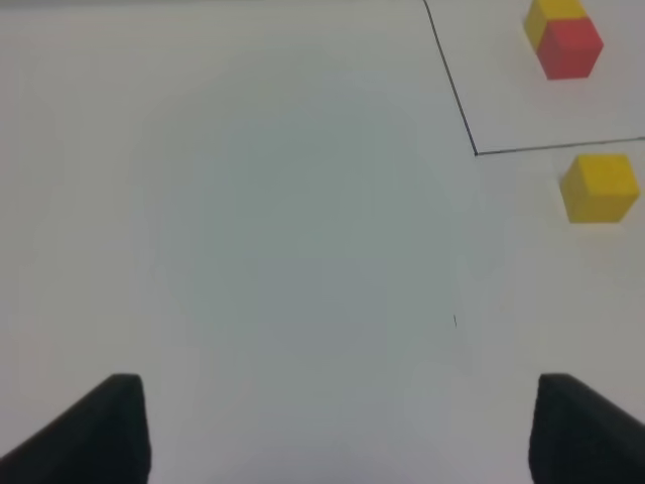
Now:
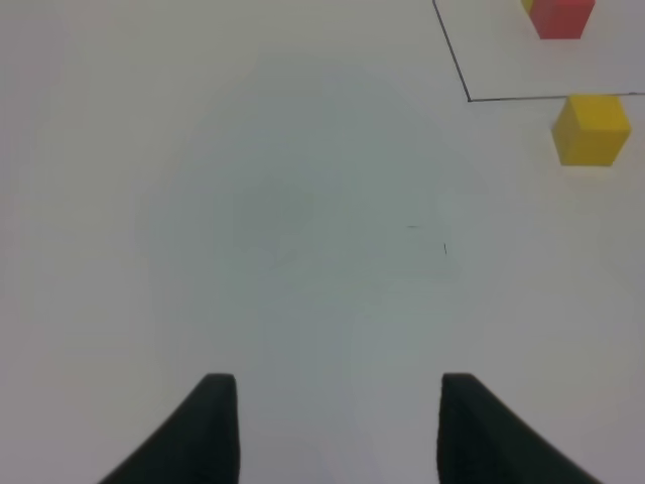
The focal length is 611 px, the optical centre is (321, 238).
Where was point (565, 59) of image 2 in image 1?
[573, 101]
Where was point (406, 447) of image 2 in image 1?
out of view
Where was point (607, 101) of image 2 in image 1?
[615, 161]
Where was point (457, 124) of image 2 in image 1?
[464, 182]
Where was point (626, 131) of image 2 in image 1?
[634, 194]
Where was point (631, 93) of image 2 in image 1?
[640, 138]
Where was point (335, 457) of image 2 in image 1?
out of view
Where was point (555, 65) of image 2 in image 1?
[563, 107]
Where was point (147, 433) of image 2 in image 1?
out of view
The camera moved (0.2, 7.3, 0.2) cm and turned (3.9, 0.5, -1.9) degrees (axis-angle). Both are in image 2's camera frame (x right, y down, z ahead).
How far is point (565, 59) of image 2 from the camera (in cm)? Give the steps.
Same point in image 1: (573, 101)
Lens distortion: small
With the camera's turn undone = (573, 101) rotated by (-3.9, -0.5, 1.9) degrees = (567, 153)
Disparity in y = 153 − 59 = 94 px
Pixels from centre = 153 − 238 = -85 px
Depth = (focal length × move down − pixels from centre × move ahead) / disparity = (611 × 7.3 − (-85) × 0.2) / 94 = (4460.3 − (-17)) / 94 = 4477.3 / 94 = 47.6 cm
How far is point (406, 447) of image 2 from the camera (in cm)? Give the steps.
Same point in image 1: out of view, so can't triangulate
Depth by eye ≈ 27.9 cm
